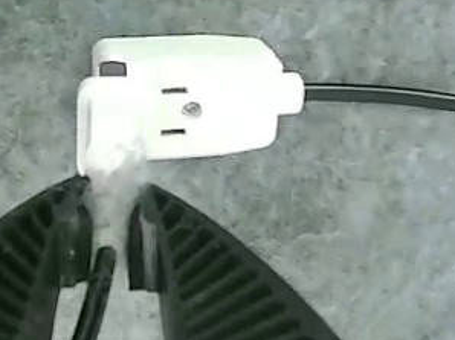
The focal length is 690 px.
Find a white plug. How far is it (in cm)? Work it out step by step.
Position in the image: (165, 98)
Endpoints: (178, 35), (194, 156)
Span in pixels = √((194 - 178)² + (156 - 35)²) = 122 px
Actual span ≈ 3.3 cm
Depth = focal length · actual span / span in pixels = 690 · 3.3 / 122 = 18.7 cm
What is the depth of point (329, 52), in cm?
19.6
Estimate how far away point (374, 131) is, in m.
0.208
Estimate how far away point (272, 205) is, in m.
0.217
